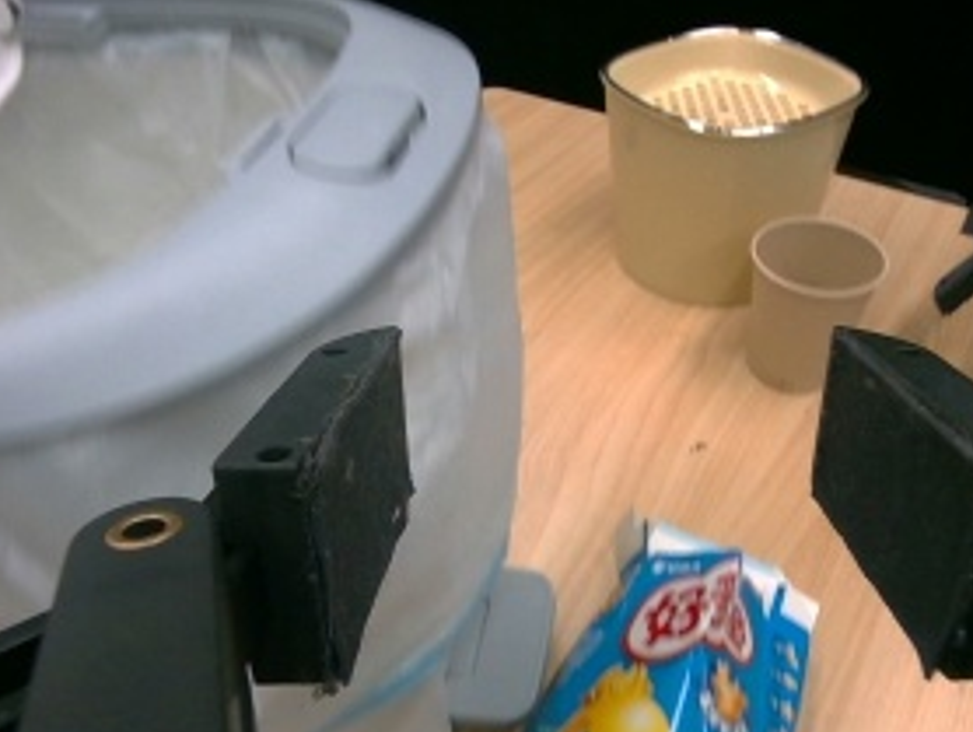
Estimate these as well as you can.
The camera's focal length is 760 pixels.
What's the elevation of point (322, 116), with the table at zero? 251 mm
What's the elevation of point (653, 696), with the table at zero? 62 mm
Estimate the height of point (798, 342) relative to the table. 43 mm
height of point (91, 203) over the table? 183 mm
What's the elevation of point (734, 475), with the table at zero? 0 mm
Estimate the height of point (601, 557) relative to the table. 0 mm
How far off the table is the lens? 322 mm
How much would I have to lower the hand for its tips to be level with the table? 241 mm
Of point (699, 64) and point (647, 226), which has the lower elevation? Point (647, 226)
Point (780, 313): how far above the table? 60 mm
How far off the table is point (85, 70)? 228 mm
